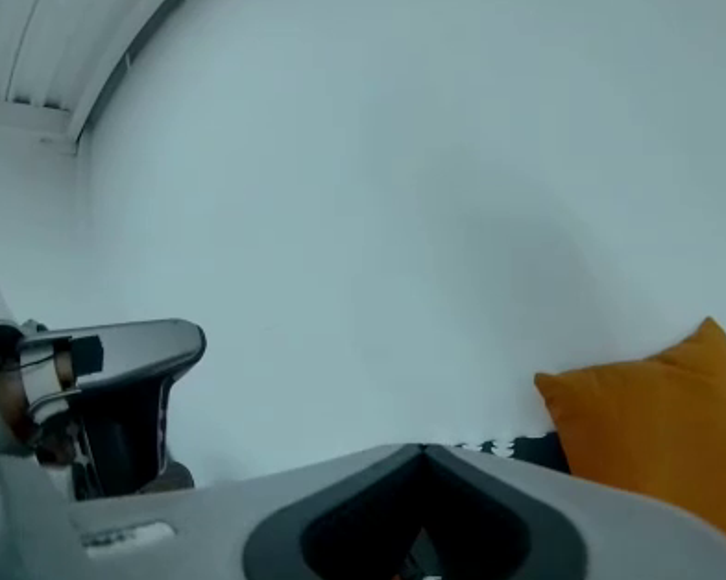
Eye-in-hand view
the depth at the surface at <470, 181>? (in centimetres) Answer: ~47.5cm
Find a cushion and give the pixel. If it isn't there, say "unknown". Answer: <671, 423>
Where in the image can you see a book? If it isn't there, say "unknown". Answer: unknown
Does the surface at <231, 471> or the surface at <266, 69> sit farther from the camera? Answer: the surface at <231, 471>
